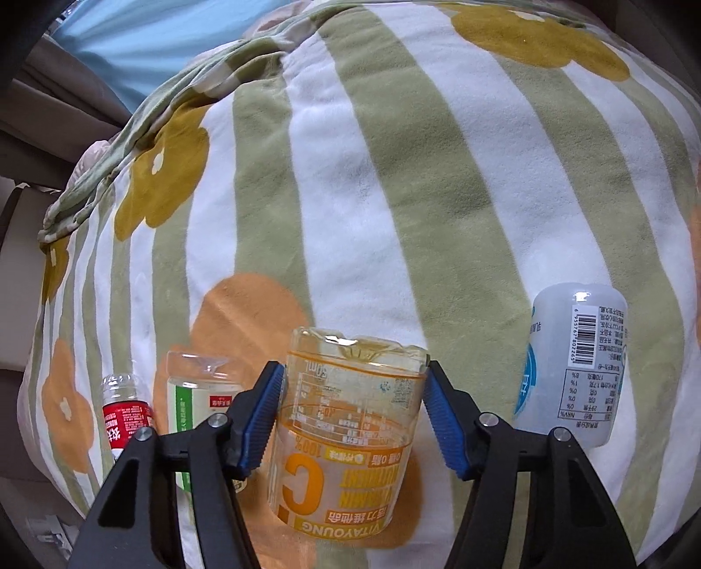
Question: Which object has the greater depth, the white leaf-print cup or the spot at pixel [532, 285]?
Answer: I don't see a white leaf-print cup.

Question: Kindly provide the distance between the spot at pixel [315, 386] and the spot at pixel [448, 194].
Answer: 15.4 cm

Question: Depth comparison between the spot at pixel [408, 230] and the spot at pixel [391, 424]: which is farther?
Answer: the spot at pixel [408, 230]

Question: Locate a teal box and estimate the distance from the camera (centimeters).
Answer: This photo doesn't show any teal box.

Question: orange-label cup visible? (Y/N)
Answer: Y

